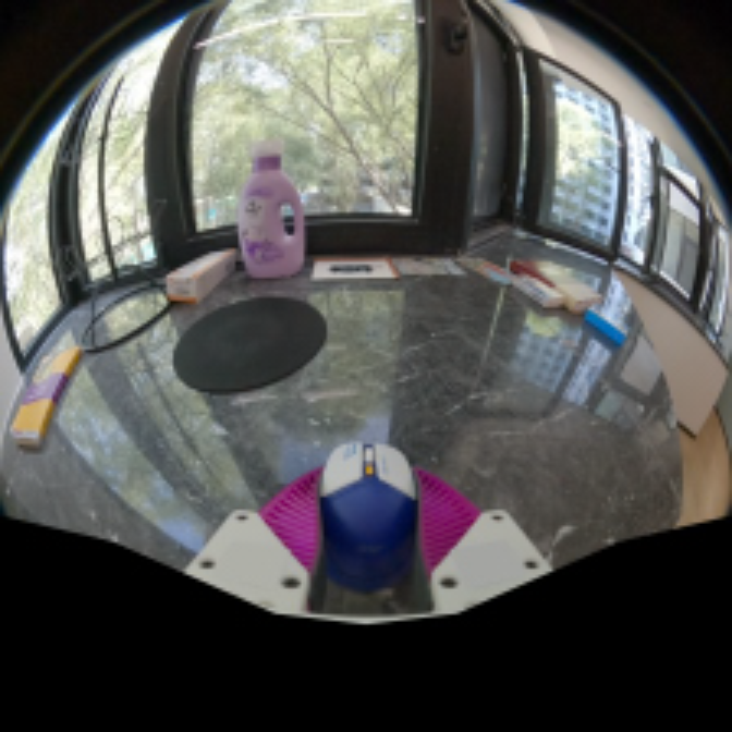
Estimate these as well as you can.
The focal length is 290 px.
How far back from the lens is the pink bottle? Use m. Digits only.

0.438

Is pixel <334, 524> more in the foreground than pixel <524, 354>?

Yep.

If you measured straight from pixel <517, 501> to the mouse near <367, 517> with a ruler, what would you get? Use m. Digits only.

0.151

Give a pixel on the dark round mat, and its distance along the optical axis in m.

<249, 344>, 0.339 m

